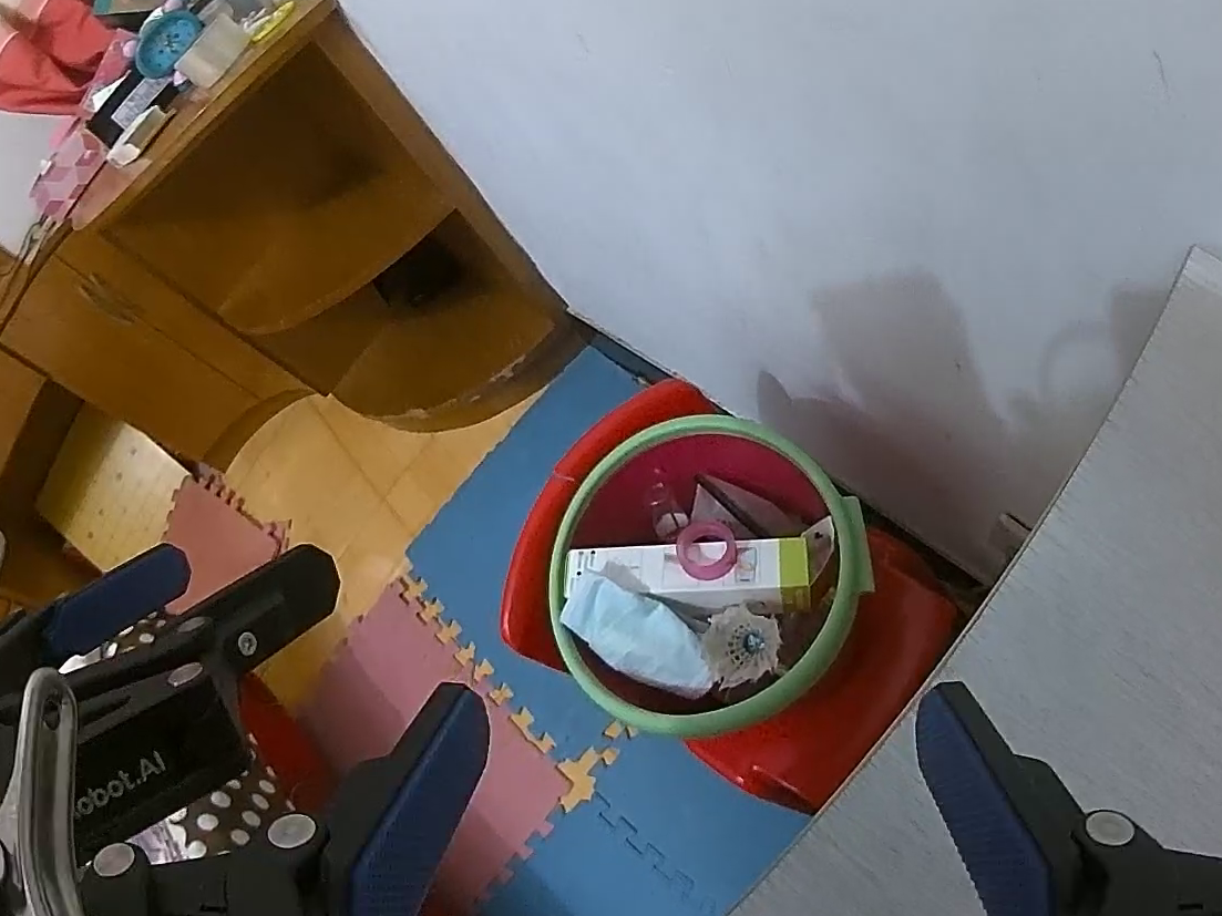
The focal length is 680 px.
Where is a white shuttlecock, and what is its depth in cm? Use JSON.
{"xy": [743, 646], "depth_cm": 50.2}
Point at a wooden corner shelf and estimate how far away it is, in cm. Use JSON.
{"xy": [285, 211], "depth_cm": 95.3}
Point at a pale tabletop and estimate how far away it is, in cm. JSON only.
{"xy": [1202, 709], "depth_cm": 15.9}
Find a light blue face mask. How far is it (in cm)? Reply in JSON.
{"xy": [632, 630], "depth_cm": 50.9}
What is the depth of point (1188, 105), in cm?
15.9
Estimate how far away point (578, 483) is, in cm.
57.3
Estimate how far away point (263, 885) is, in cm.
6.1
